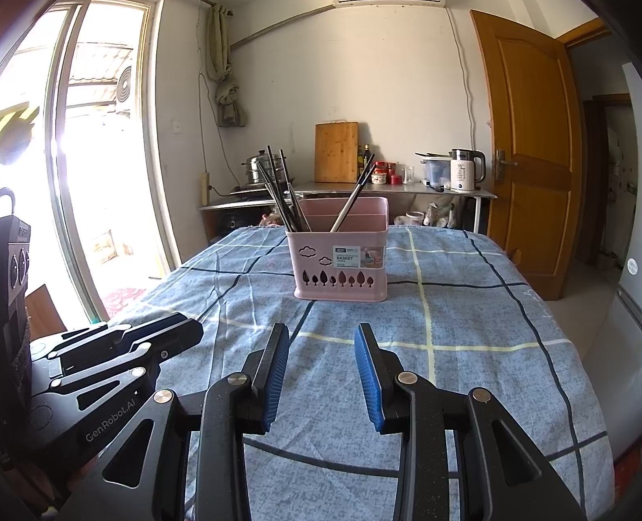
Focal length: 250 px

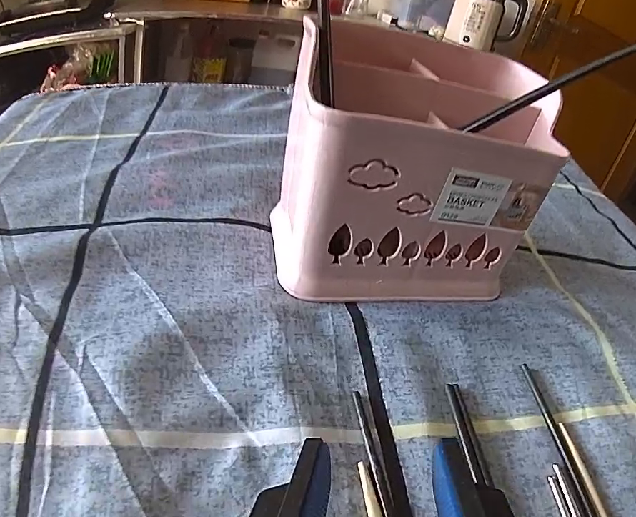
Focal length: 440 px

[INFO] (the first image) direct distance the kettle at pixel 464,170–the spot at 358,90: 0.9 meters
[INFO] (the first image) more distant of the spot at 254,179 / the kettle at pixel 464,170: The spot at 254,179
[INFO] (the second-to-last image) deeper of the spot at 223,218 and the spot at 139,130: The spot at 223,218
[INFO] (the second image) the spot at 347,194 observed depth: 0.2 meters
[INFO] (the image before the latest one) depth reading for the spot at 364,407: 0.2 meters
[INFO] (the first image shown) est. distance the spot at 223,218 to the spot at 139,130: 0.9 meters
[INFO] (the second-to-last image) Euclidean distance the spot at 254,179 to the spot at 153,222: 0.7 meters
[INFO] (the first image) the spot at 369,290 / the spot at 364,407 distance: 0.2 meters
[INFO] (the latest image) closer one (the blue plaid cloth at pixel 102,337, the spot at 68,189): The blue plaid cloth at pixel 102,337
